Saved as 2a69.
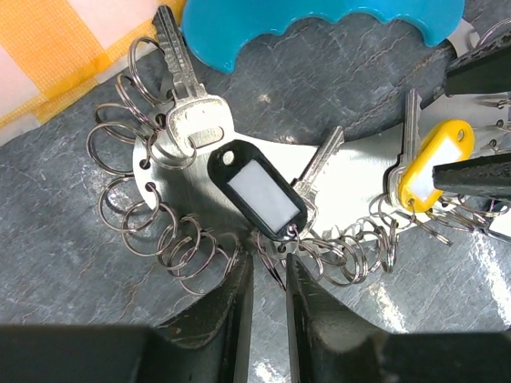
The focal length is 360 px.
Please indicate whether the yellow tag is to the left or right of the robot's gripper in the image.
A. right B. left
A. right
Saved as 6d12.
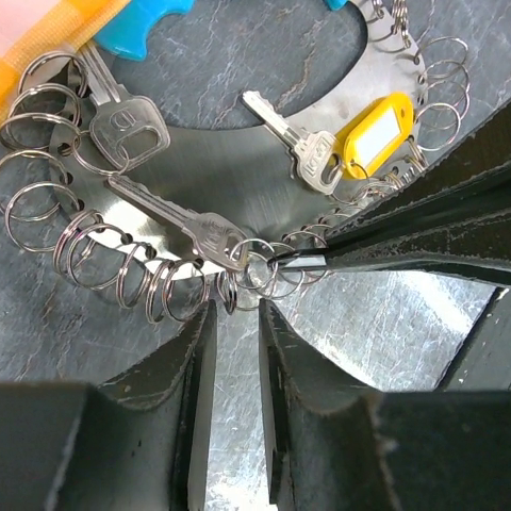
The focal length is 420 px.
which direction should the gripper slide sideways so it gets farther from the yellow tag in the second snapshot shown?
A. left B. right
A. left
